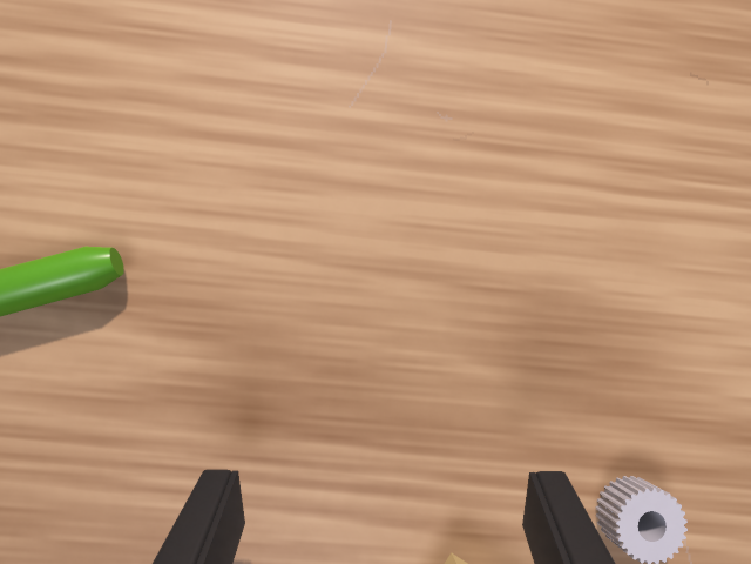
> how far ahead of the gripper tips is the gear along its axis
0.017 metres
> So if I just push forward from here, do I pass within 0.05 metres of the gear?
no
> Q: in the gripper frame, how should the end effector translate to align with the plug?
0.092 metres left and 0.048 metres up
> Tool tip moves 0.063 metres along its heading. Still short of the plug afterwards?
no
